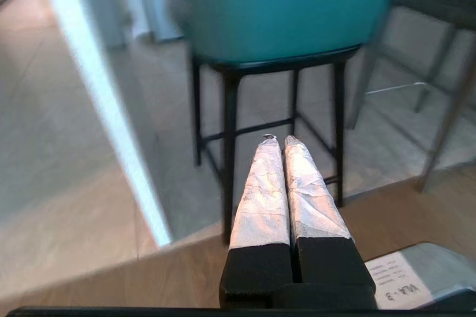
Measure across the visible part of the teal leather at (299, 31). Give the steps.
Physical span ≈ 37.4 cm
Opposite edges: (183, 31), (372, 31)
Span in the image = 372 − 183 = 189 px
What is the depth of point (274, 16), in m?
0.459
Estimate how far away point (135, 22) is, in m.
2.165
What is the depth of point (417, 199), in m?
1.005
